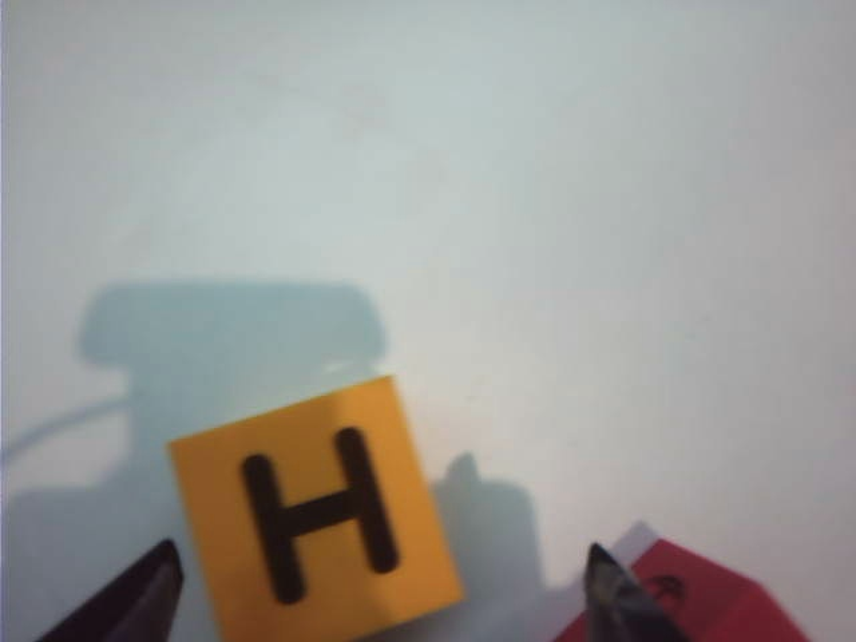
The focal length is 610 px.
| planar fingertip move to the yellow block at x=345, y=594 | Left by 1.0 centimeters, then down by 3.2 centimeters. |
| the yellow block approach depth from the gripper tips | 1.9 centimeters. |
